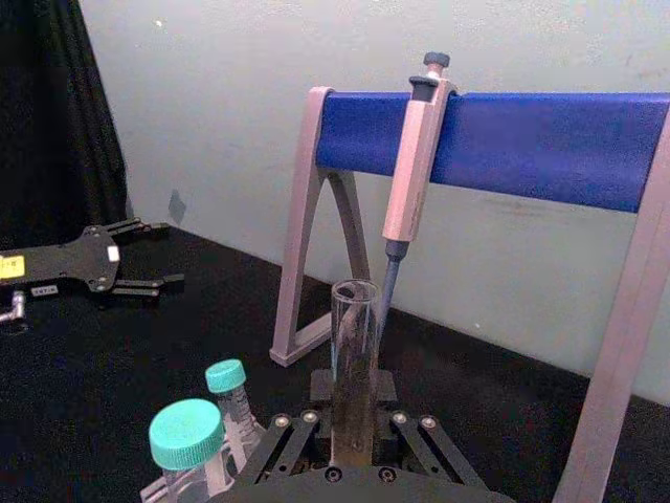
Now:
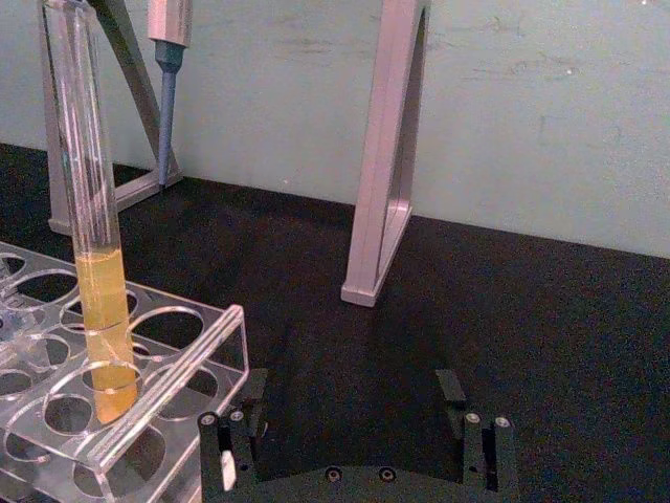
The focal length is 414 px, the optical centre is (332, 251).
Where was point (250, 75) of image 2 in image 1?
[454, 227]
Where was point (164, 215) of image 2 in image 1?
hidden
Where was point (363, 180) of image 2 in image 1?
[590, 402]
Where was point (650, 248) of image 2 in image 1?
out of view
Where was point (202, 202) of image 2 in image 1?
[394, 340]
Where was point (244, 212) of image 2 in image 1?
[435, 360]
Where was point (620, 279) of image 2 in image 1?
out of view
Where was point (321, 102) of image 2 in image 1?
[527, 260]
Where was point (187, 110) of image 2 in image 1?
hidden
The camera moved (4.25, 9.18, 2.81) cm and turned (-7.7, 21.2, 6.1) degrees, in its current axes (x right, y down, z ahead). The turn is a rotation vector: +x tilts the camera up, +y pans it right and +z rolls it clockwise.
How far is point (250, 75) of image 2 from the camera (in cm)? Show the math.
Match in image 1: (454, 227)
Lens distortion: small
With the camera's turn undone = (454, 227) rotated by (7.7, -21.2, -6.1) degrees = (292, 167)
Parallax in y = 167 - 75 = 92 px
Pixels from centre = 167 - 251 = -84 px
Depth = (focal length * move down - pixels from centre * move ahead) / parallax = (414 * 9.18 - (-84) * 2.81) / 92 = (3800.52 - (-236.04)) / 92 = 4036.56 / 92 = 43.9 cm
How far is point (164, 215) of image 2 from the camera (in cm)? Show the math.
Match in image 1: hidden, so can't triangulate
Estimated depth ~ 41.8 cm
